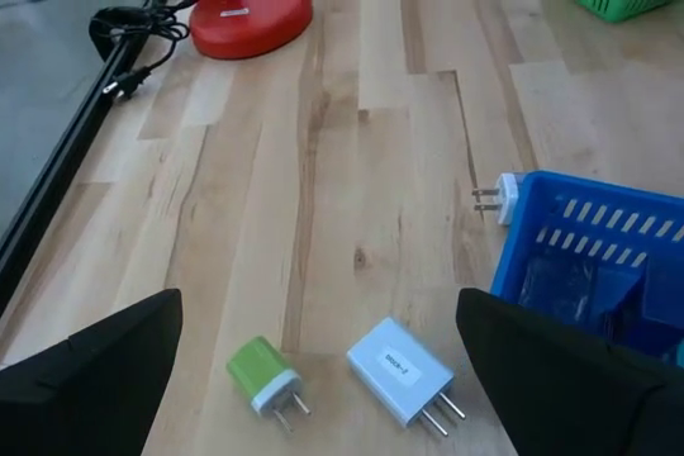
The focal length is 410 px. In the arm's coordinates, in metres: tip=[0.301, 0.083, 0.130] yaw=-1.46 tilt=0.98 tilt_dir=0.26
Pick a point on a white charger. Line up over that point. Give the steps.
White charger: at (403, 374)
Spot straight below the gripper: (362, 416)
Offset right in the picture ≈ 0.025 m
Offset up in the picture ≈ 0.015 m
Picture right, in the arm's axes = (cos(yaw), sin(yaw)) = (cos(-1.46), sin(-1.46)) = (0.111, -0.994)
Picture up, in the arm's axes = (-sin(yaw), cos(yaw)) = (0.994, 0.111)
Move = offset right * picture right + offset up * picture up = 0.025 * (0.111, -0.994) + 0.015 * (0.994, 0.111) = (0.018, -0.023) m
New position = tip + move = (0.301, 0.083) + (0.018, -0.023) = (0.319, 0.060) m
Length of the move = sqrt(0.018^2 + (-0.023)^2) = 0.029 m
Lined up before the move (within 0.02 m)? 0.029 >= 0.02, so no
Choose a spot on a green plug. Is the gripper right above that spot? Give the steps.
Green plug: at (265, 378)
Spot straight below the gripper: (362, 416)
Offset right in the picture ≈ -0.049 m
Offset up in the picture ≈ 0.015 m
Picture right, in the arm's axes = (cos(yaw), sin(yaw)) = (cos(-1.46), sin(-1.46)) = (0.111, -0.994)
Picture up, in the arm's axes = (-sin(yaw), cos(yaw)) = (0.994, 0.111)
Move = offset right * picture right + offset up * picture up = -0.049 * (0.111, -0.994) + 0.015 * (0.994, 0.111) = (0.009, 0.050) m
New position = tip + move = (0.301, 0.083) + (0.009, 0.050) = (0.310, 0.133) m
Length of the move = sqrt(0.009^2 + 0.050^2) = 0.051 m
Lined up (within 0.02 m)? 0.051 >= 0.02, so no
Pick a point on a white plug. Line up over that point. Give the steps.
White plug: at (504, 194)
Spot straight below the gripper: (362, 416)
Offset right in the picture ≈ 0.104 m
Offset up in the picture ≈ 0.121 m
Picture right, in the arm's axes = (cos(yaw), sin(yaw)) = (cos(-1.46), sin(-1.46)) = (0.111, -0.994)
Picture up, in the arm's axes = (-sin(yaw), cos(yaw)) = (0.994, 0.111)
Move = offset right * picture right + offset up * picture up = 0.104 * (0.111, -0.994) + 0.121 * (0.994, 0.111) = (0.132, -0.090) m
New position = tip + move = (0.301, 0.083) + (0.132, -0.090) = (0.433, -0.007) m
Length of the move = sqrt(0.132^2 + (-0.090)^2) = 0.160 m
Lined up before the move (within 0.02 m)? 0.160 >= 0.02, so no
